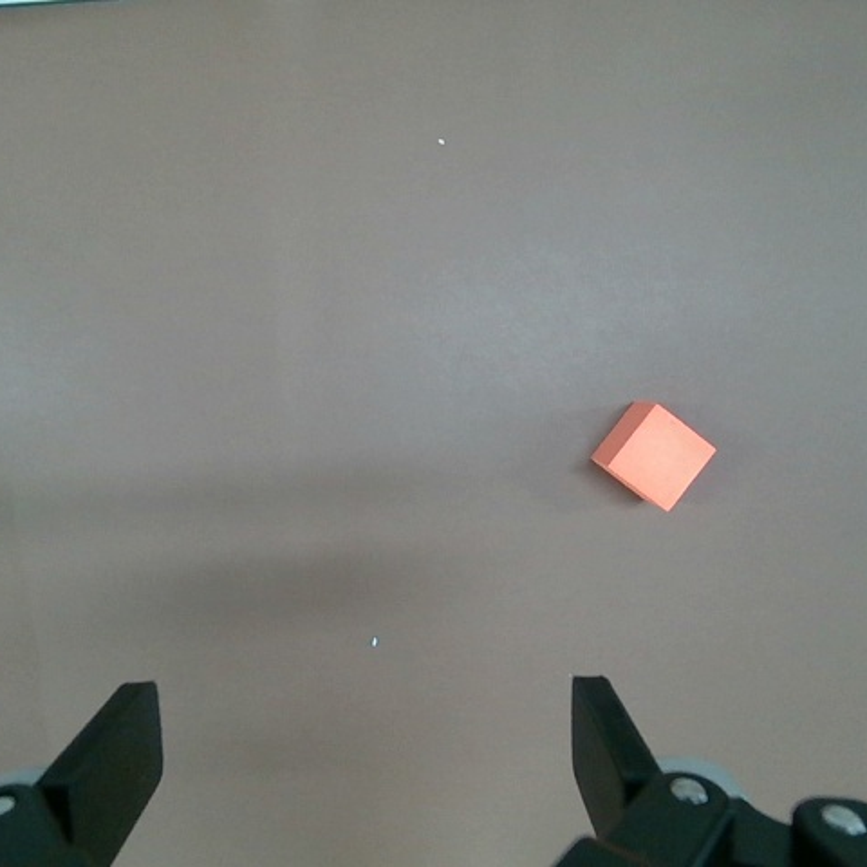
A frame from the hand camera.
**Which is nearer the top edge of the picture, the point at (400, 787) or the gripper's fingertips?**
The gripper's fingertips are nearer the top of the picture than the point at (400, 787).

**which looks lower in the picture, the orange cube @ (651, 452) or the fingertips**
In the picture, the fingertips appear lower than the orange cube @ (651, 452).

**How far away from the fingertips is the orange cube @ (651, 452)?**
I estimate 418 mm.

